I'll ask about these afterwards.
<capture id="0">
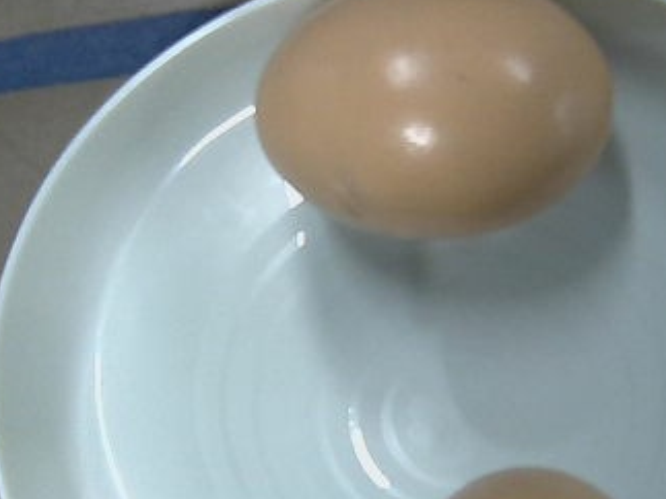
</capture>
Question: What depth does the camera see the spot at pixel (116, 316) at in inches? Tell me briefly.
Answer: Its depth is about 7.8 inches.

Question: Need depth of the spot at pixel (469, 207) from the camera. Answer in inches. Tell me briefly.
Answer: The depth is 6.1 inches.

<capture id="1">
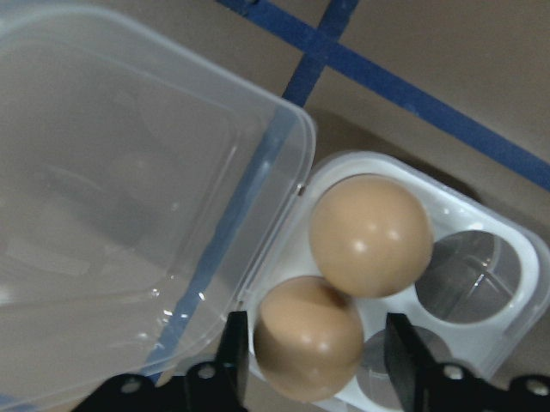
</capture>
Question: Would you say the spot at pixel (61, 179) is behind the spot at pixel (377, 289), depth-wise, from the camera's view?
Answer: yes

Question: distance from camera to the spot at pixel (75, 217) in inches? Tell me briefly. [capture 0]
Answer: It's 7.3 inches away.

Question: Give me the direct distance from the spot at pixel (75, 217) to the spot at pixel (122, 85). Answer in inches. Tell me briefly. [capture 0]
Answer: Roughly 1.1 inches.

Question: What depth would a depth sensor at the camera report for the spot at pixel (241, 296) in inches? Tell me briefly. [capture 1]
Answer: 6.3 inches or so.

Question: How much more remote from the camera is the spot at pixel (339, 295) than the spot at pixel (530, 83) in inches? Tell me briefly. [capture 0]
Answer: Around 1.8 inches, I think.

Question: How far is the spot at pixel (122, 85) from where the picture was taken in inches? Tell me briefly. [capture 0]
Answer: 7.4 inches.

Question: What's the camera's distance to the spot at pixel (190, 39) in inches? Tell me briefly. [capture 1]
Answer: Looks like 6.4 inches.

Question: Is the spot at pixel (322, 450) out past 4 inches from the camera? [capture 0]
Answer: yes

